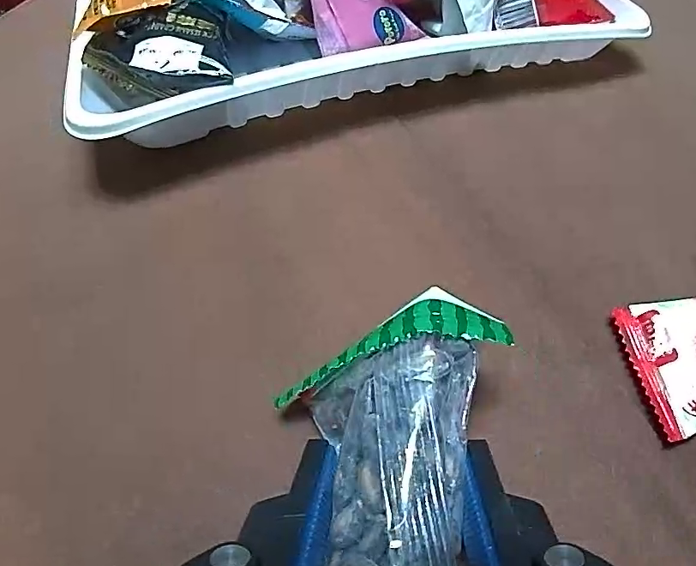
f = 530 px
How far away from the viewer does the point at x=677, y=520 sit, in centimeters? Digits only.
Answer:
11.0
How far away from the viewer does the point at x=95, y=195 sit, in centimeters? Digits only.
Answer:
18.7
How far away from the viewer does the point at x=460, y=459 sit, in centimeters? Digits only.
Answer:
10.0
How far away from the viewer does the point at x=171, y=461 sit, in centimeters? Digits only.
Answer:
12.7
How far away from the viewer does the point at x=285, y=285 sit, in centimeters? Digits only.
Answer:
15.7
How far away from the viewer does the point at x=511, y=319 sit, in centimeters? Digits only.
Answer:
14.5
